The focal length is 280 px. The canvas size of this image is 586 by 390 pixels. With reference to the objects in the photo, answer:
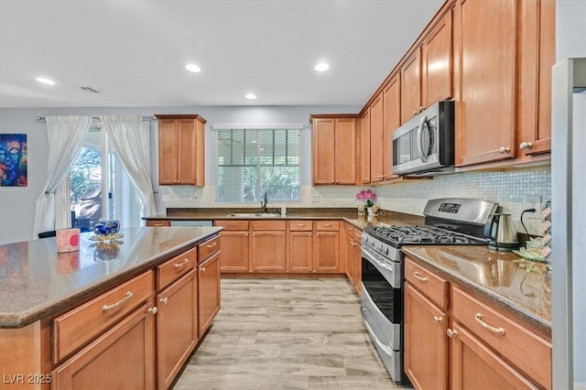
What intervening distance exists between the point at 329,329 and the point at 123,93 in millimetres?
4218

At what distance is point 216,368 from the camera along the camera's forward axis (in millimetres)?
1995

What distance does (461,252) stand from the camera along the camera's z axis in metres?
1.59

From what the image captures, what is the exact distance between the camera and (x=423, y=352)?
4.98ft

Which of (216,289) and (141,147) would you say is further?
(141,147)

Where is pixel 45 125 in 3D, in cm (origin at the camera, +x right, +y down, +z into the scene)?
(-422, -118, 475)

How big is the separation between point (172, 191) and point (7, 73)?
243cm

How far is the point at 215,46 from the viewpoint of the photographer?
9.07 ft

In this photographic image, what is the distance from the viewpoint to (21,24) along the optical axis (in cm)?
243

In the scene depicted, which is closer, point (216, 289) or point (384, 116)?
point (216, 289)

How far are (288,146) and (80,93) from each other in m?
3.20

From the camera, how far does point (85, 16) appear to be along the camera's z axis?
231cm

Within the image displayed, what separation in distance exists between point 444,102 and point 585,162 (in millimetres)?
1428

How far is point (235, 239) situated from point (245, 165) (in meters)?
1.36

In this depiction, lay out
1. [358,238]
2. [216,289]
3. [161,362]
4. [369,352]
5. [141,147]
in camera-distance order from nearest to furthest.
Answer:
[161,362]
[369,352]
[216,289]
[358,238]
[141,147]

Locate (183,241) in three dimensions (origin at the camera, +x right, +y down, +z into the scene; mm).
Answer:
(-758, 320, 1932)

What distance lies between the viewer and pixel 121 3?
7.06 feet

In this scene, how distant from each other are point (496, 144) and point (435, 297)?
0.84 metres

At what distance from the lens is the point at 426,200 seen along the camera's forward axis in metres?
2.94

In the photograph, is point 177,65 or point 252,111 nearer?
point 177,65

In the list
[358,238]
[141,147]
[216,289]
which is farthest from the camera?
[141,147]

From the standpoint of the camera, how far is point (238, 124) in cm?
472

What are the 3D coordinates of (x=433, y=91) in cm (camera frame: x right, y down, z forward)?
(103, -76, 205)
